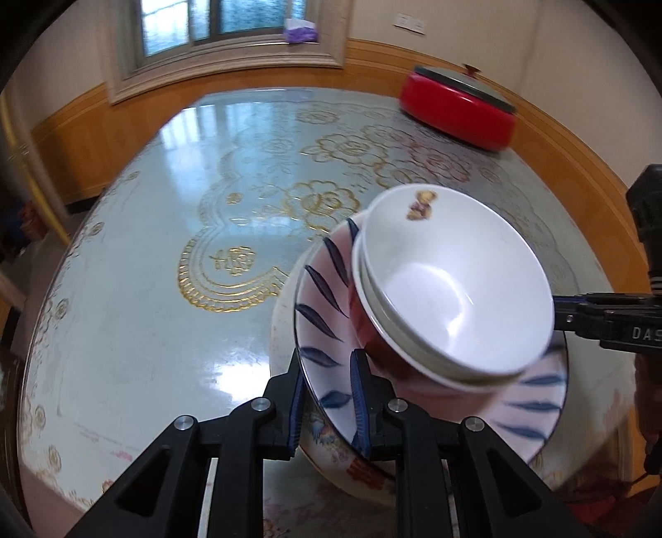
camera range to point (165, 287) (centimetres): 21.3
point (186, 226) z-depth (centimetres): 25.7
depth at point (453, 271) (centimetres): 16.5
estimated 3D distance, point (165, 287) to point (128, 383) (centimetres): 10.0
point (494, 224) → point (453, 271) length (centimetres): 4.5
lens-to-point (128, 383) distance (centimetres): 15.9
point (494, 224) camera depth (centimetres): 14.3
